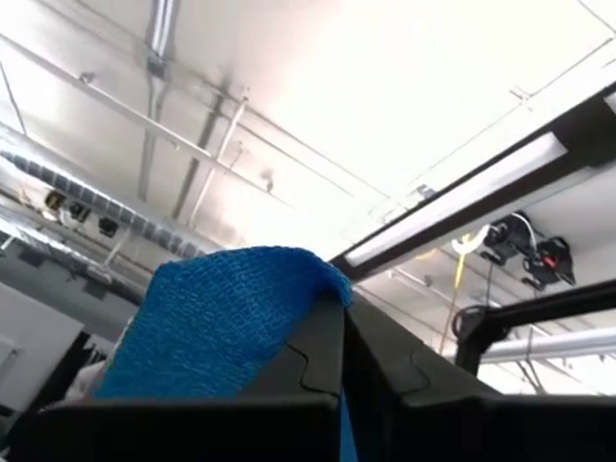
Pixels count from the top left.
Find the distance between the surface at (376,193) and the camera. Say it as you would aloud.
Two hundred sixty-three centimetres

Find the distance between the surface at (544,93) and the camera. Say it as you would aloud.
One hundred seventy-three centimetres

Find the distance between the surface at (531,72) and the camera. Say it as you would aloud.
One hundred sixty-nine centimetres

